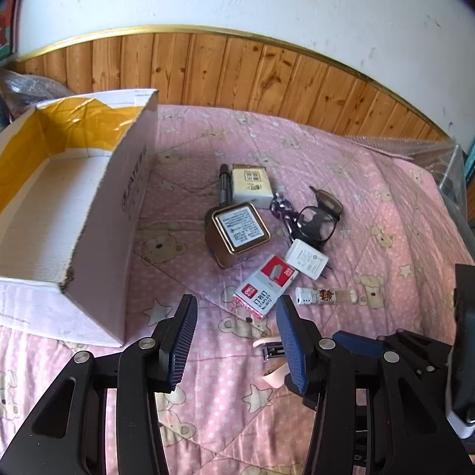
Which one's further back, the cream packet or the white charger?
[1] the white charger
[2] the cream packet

2

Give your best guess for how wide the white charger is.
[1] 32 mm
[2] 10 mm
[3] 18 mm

1

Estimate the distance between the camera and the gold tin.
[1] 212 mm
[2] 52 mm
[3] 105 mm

1

